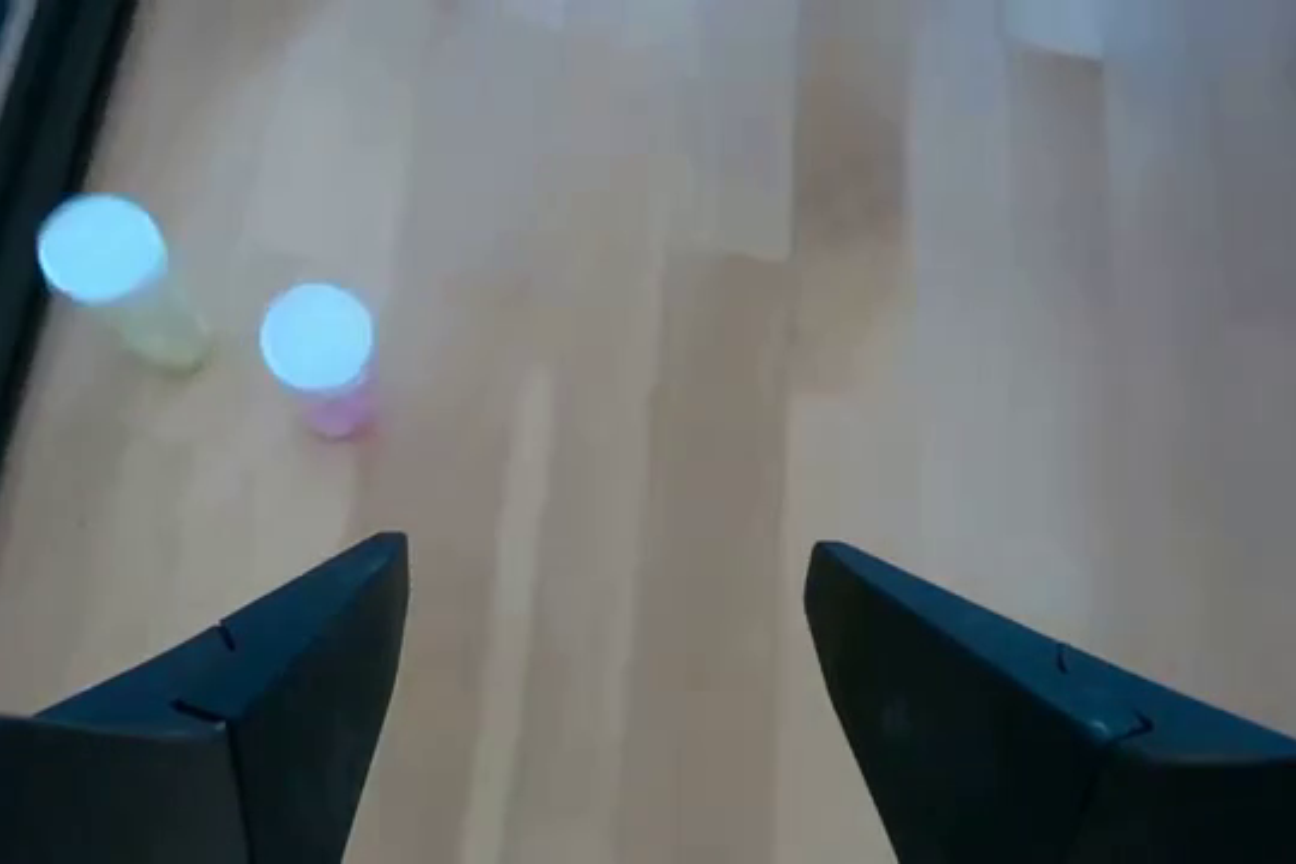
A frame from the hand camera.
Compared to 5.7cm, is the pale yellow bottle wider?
nope
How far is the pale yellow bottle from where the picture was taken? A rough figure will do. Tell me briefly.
Maybe 18cm.
